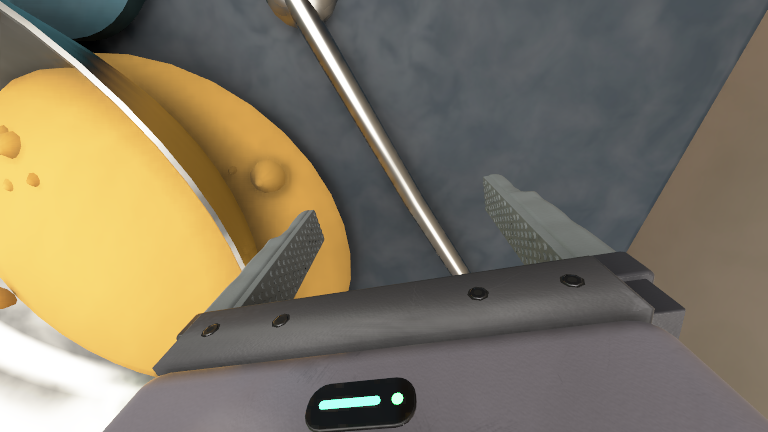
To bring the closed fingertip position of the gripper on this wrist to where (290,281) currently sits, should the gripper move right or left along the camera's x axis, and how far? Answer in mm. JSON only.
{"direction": "left", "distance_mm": 57}

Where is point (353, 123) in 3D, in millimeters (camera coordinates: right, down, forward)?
(-28, -86, 260)

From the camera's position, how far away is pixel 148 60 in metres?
0.23

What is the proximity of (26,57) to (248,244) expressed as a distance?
22.5cm

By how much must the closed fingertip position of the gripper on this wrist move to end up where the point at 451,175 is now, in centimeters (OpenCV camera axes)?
(5.7, -3.6, 9.1)

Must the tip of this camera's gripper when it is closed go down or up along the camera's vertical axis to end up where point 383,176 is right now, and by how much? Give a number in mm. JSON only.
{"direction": "up", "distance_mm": 36}

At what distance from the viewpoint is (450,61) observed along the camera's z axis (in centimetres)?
23.5

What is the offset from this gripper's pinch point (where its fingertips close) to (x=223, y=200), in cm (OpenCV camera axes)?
(-12.3, -0.7, 1.1)

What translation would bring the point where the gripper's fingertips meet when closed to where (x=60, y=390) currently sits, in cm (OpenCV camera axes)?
(-41.3, 22.1, 16.2)

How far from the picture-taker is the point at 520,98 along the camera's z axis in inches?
9.65

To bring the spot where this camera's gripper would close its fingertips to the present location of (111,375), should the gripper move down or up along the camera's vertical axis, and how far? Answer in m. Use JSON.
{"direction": "down", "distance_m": 0.211}

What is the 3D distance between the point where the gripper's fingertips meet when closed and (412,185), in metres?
0.08

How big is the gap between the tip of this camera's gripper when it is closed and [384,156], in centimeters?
7.9

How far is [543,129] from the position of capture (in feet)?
0.84

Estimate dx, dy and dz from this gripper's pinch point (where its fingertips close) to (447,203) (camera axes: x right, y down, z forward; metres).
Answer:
(0.056, -0.009, 0.104)

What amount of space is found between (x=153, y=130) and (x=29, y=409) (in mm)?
440

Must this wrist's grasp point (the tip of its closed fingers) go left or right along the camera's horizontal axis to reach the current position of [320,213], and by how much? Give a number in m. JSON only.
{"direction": "left", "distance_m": 0.069}

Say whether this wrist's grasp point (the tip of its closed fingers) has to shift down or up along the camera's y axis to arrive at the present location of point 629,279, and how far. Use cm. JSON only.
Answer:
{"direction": "down", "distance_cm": 2.1}

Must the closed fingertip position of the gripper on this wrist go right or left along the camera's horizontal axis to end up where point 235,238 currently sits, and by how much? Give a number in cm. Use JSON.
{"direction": "left", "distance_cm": 10.9}

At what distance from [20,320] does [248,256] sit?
1.278 ft
